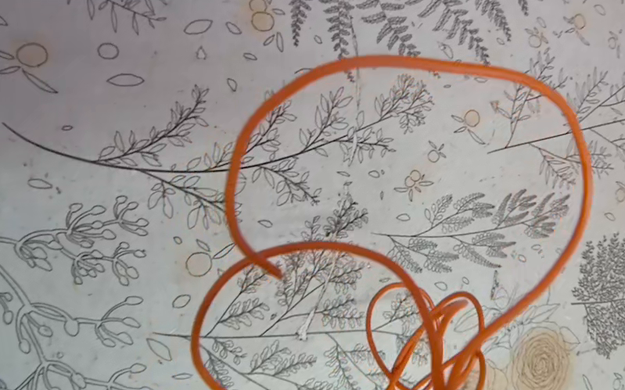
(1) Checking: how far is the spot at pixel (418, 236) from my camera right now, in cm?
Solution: 24.6 centimetres
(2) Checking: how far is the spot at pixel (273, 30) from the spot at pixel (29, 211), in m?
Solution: 0.103 metres
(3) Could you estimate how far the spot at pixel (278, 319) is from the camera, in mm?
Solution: 234 millimetres
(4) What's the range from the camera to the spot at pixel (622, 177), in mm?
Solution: 273 millimetres
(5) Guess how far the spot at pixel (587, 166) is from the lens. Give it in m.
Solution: 0.261 metres
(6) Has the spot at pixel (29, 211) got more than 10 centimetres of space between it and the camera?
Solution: yes
